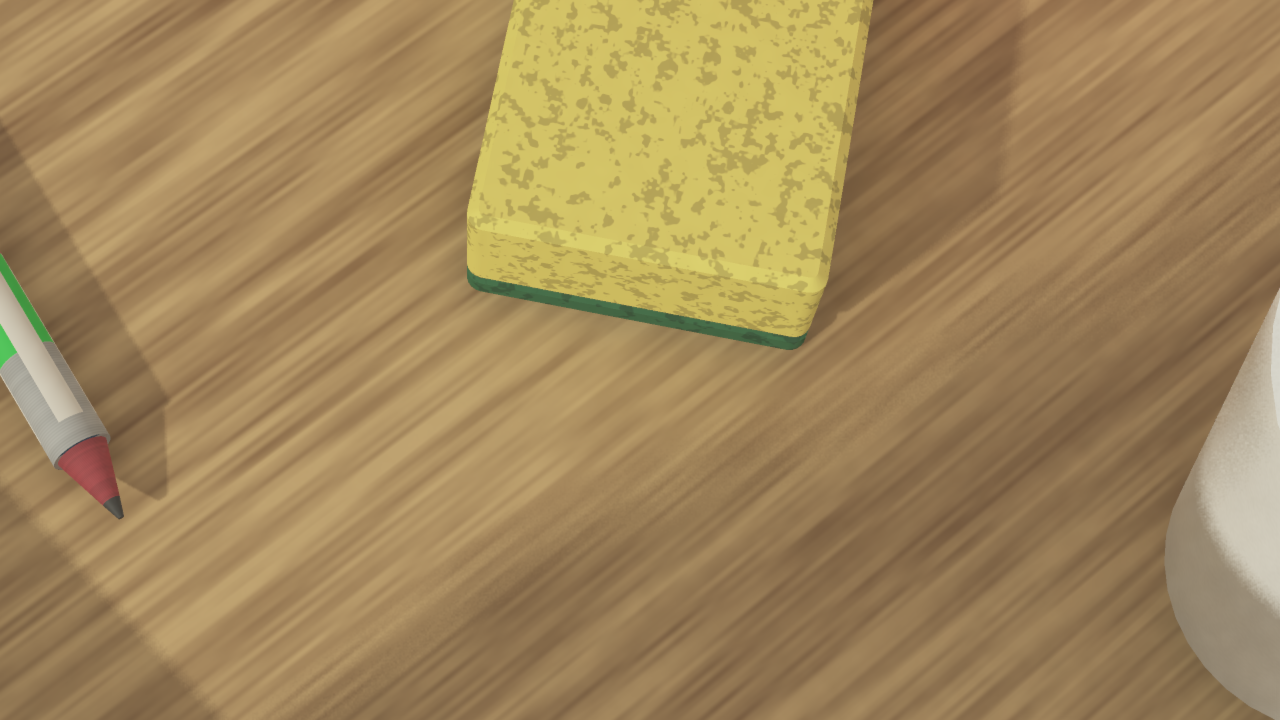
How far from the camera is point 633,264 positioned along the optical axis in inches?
16.47

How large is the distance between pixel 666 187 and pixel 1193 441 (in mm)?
110

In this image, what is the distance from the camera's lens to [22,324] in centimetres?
42.5

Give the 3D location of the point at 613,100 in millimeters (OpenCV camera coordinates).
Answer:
(-5, -46, 424)

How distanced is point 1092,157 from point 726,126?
0.267 feet

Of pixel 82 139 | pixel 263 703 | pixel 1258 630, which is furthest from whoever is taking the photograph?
pixel 82 139

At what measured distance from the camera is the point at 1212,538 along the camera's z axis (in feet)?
1.285

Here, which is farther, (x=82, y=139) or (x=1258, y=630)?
(x=82, y=139)

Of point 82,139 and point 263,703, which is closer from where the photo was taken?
point 263,703

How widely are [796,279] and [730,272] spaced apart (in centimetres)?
1.1

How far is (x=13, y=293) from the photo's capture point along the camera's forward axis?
428 millimetres

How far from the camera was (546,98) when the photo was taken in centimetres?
42.3

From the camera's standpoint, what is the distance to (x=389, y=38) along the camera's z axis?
46.1 centimetres

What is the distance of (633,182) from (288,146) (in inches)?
2.88

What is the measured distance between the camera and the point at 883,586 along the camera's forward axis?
431 millimetres

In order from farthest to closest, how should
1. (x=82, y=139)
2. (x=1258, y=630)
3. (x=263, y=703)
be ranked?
(x=82, y=139) → (x=263, y=703) → (x=1258, y=630)

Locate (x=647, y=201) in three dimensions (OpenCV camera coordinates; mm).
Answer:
(1, -28, 418)

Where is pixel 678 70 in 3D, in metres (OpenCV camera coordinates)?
(0.007, -0.051, 0.427)

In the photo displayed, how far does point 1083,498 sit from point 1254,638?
0.176 feet

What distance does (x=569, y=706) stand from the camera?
41.9 cm

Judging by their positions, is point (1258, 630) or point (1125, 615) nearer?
point (1258, 630)

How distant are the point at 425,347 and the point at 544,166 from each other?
0.044 m

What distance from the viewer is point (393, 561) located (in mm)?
426
